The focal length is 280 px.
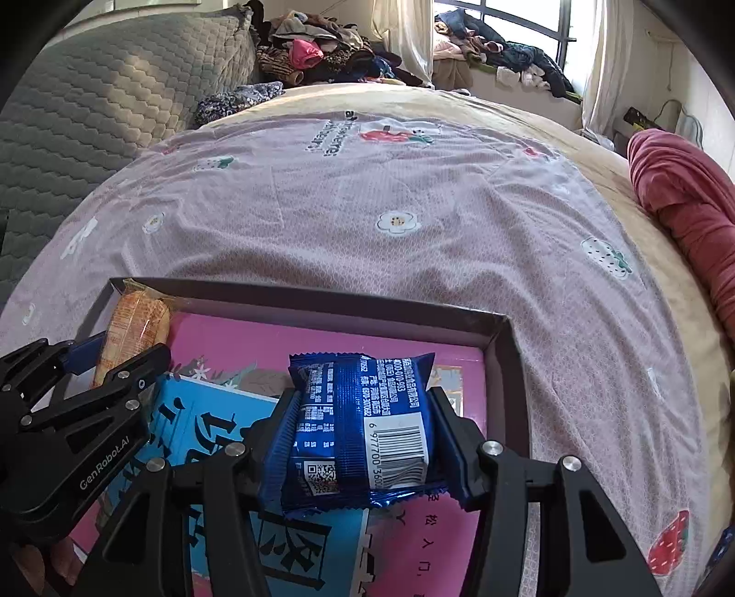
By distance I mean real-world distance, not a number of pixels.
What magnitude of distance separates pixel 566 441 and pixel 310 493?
0.143m

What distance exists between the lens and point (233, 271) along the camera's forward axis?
0.639ft

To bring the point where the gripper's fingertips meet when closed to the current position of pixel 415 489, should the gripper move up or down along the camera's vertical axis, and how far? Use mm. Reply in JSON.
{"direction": "down", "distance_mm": 25}

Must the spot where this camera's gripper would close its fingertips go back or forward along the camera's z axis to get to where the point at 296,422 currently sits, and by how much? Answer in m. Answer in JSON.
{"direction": "back", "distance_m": 0.031}

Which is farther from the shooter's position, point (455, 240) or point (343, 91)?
point (343, 91)

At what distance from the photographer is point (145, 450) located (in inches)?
4.79

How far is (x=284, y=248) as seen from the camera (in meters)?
0.203

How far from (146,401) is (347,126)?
48.4 centimetres

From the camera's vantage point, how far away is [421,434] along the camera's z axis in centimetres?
9.3

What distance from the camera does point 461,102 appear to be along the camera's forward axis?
0.730 meters

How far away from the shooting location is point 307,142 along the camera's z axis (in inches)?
13.87

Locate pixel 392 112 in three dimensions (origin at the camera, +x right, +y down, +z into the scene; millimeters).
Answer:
(67, -496, 534)

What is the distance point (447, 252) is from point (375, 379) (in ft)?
0.432

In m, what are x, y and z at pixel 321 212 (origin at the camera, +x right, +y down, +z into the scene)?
(-0.038, -0.095, 0.234)

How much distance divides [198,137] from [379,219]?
523mm

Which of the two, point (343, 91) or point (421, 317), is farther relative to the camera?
point (343, 91)

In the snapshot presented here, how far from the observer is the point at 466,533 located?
0.338ft

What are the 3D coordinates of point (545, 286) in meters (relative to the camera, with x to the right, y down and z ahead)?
(0.142, -0.027, 0.187)

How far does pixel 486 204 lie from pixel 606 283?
0.474 ft

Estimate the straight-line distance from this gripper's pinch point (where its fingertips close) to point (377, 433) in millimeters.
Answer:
35

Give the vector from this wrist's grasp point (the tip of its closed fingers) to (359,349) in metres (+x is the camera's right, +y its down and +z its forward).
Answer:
(-0.004, -0.020, 0.033)

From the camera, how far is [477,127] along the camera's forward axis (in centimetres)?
45.2

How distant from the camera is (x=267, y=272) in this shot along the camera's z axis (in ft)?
0.631

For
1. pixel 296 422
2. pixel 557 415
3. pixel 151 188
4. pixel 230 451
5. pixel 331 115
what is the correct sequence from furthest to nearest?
pixel 331 115, pixel 151 188, pixel 557 415, pixel 296 422, pixel 230 451

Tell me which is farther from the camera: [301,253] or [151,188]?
[151,188]

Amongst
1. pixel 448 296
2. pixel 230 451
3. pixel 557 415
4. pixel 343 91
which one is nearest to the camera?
pixel 230 451

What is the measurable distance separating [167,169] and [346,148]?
31.7 cm
